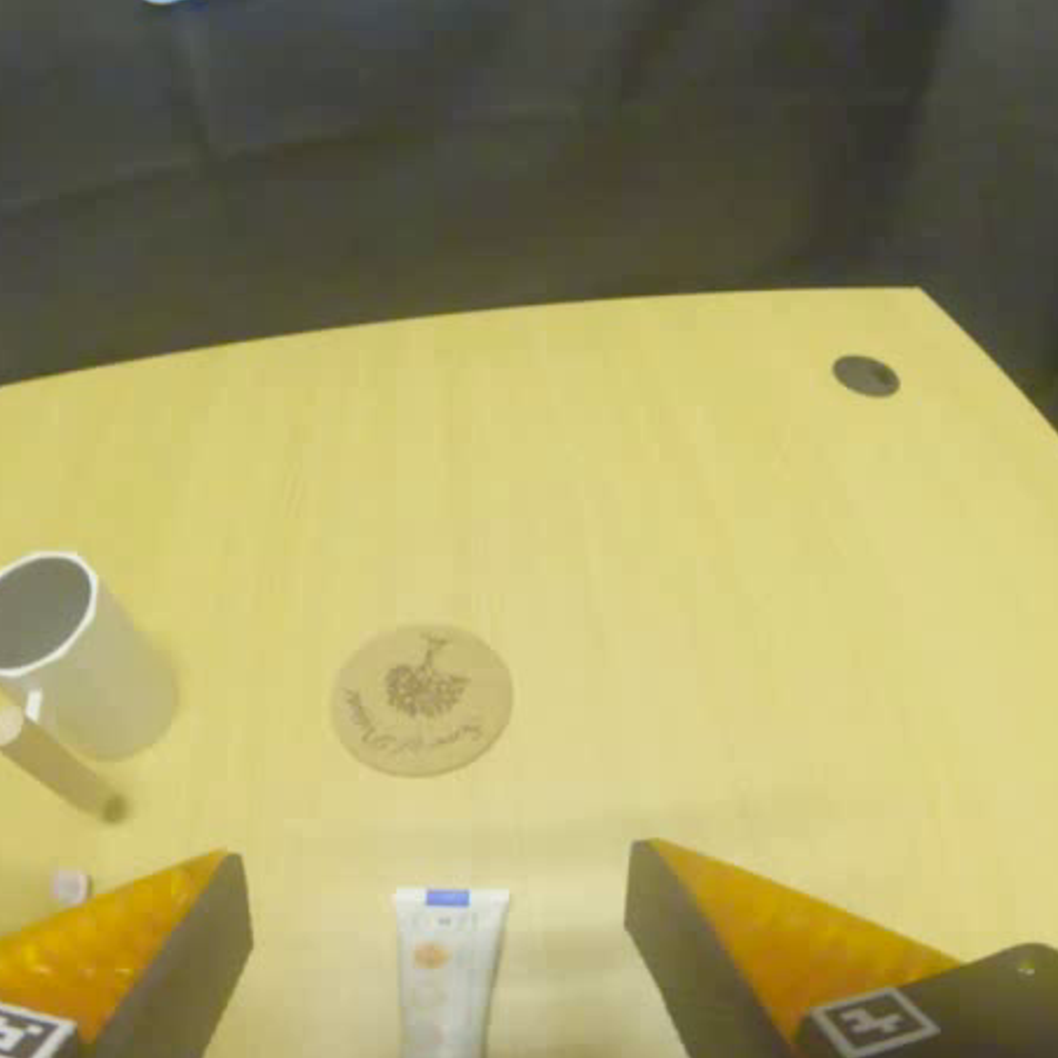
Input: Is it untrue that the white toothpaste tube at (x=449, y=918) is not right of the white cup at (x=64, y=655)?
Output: yes
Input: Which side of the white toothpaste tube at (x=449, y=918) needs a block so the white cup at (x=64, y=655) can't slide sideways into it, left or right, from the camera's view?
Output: left
